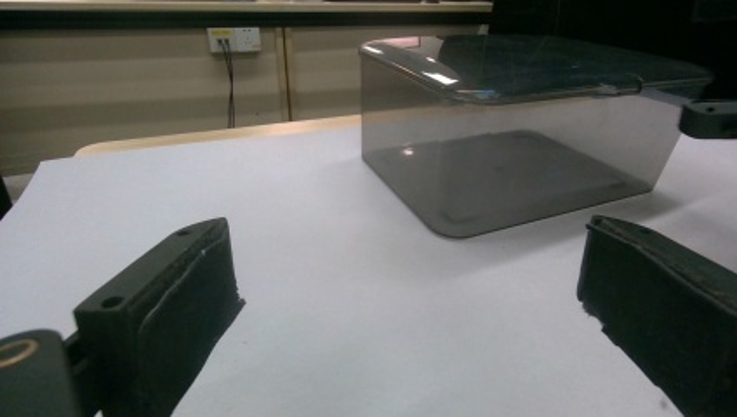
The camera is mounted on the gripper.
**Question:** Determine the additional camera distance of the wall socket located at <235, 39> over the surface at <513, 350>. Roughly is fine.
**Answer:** 44 inches

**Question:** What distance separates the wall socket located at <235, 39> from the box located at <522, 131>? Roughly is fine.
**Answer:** 52 inches

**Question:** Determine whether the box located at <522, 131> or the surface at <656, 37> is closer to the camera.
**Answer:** the box located at <522, 131>

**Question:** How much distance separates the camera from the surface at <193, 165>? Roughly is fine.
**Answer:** 14 inches

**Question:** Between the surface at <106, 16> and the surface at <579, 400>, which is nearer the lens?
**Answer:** the surface at <579, 400>

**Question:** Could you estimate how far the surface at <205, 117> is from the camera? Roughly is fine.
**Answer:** 55 inches

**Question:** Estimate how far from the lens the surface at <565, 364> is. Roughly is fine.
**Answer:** 7 inches

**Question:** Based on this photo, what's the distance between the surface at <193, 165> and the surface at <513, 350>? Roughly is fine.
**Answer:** 12 inches

